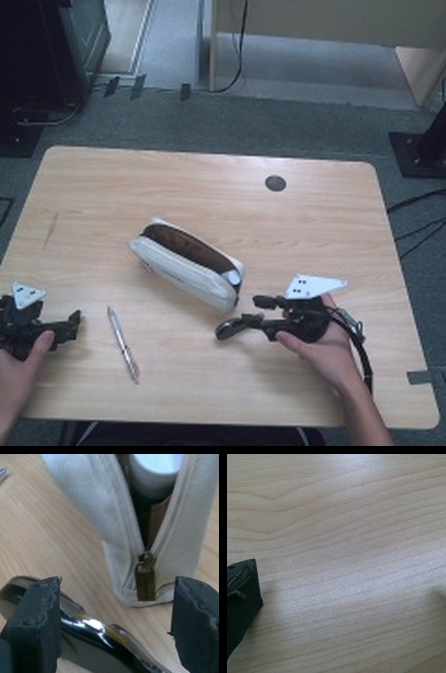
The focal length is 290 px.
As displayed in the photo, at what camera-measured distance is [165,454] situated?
0.11m

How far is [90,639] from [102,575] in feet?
0.23

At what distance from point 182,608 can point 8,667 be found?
55mm

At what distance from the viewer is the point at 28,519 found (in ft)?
0.80

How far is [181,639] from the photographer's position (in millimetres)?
93

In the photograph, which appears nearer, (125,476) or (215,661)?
(215,661)

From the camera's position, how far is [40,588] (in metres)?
0.09

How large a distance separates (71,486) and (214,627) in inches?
2.88

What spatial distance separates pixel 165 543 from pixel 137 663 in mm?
52

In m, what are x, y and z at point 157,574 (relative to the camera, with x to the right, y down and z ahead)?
(0.023, 0.005, 0.139)

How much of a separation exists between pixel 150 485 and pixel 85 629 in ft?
0.21

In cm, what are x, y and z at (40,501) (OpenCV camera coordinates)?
(-6.2, -5.6, 26.0)

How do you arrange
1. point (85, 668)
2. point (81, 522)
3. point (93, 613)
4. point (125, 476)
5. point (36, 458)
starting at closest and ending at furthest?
point (125, 476) → point (85, 668) → point (93, 613) → point (81, 522) → point (36, 458)

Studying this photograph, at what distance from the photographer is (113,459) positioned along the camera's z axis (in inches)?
4.27

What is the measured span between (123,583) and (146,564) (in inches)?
0.84

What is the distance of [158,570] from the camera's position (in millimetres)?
138

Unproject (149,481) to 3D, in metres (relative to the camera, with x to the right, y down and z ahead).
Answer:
(0.015, -0.031, 0.113)

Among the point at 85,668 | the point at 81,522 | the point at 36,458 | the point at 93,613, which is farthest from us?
the point at 36,458

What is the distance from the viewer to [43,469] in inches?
11.88

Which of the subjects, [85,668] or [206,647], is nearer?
[206,647]

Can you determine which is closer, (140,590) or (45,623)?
(45,623)

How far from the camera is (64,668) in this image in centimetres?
14.5

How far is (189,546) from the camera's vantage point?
13.1 centimetres
